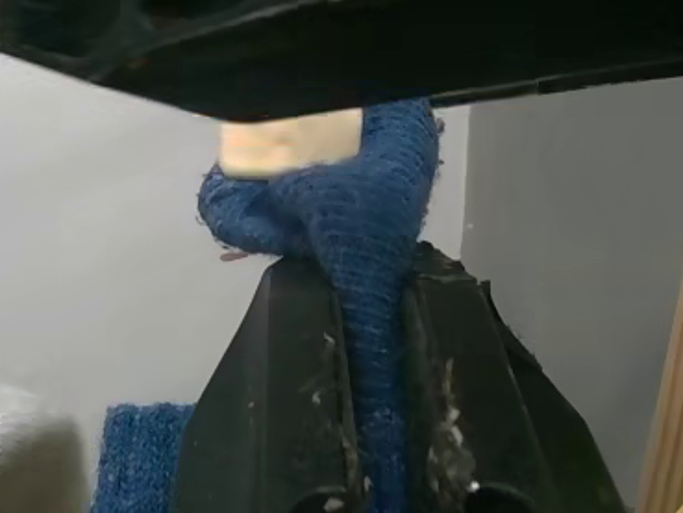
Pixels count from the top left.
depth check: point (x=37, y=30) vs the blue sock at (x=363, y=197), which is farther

blue sock at (x=363, y=197)

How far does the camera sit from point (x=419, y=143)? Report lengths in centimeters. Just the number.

9.4

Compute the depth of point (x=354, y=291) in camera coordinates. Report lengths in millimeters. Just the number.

80

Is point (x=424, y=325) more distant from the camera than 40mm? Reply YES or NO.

YES

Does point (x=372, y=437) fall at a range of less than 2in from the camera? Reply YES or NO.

NO

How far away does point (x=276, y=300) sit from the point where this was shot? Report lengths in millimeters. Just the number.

80

